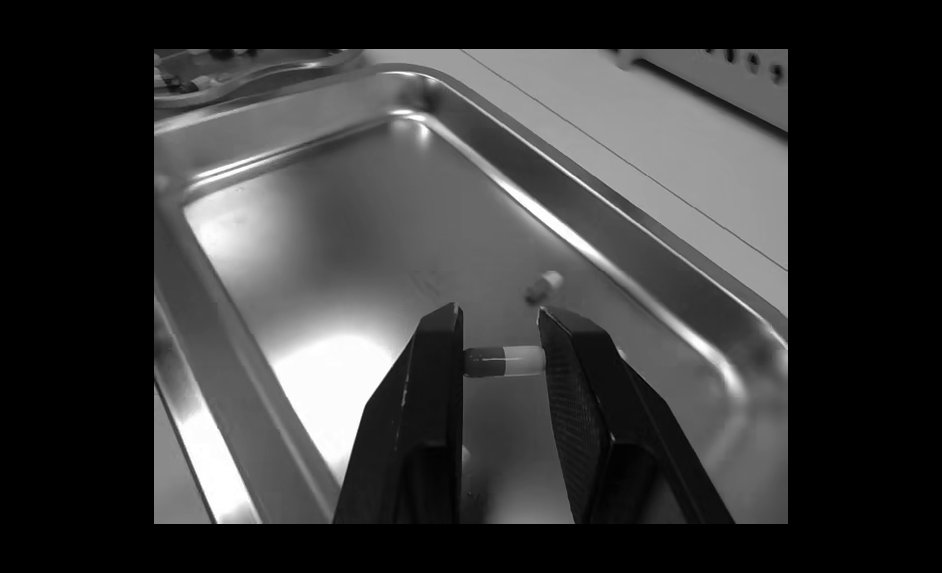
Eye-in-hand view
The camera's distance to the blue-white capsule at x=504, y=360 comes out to 9.0 cm.
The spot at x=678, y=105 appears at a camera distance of 33.4 cm.
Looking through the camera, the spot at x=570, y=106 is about 31.5 cm away.
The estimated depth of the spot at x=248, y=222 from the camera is 20.5 cm.
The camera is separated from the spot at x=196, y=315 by 16.2 cm.
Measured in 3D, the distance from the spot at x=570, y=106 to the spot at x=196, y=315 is 29.8 cm.
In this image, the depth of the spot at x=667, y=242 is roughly 18.5 cm.
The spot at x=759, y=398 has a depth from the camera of 15.6 cm.
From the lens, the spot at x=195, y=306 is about 16.6 cm away.
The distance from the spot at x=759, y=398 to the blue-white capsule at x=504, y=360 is 13.2 cm.
